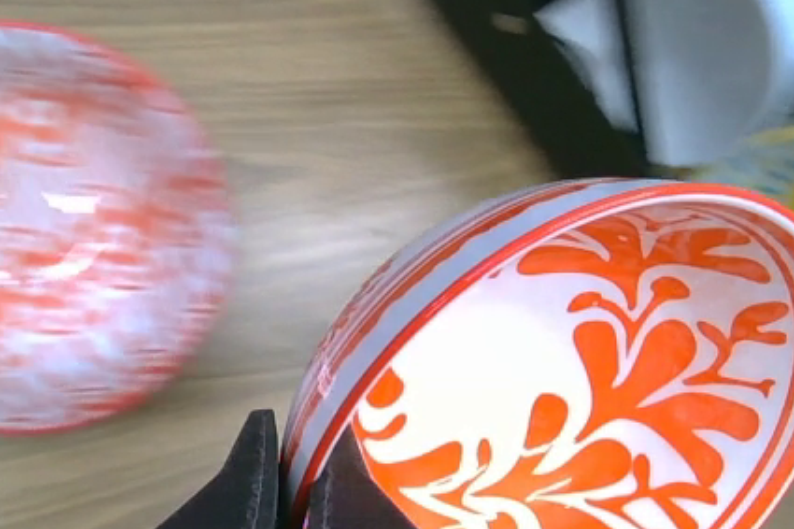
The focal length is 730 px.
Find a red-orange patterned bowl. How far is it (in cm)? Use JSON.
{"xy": [10, 230], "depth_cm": 24.7}
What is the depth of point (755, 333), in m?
0.153
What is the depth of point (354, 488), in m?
0.103
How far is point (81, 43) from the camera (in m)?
0.210
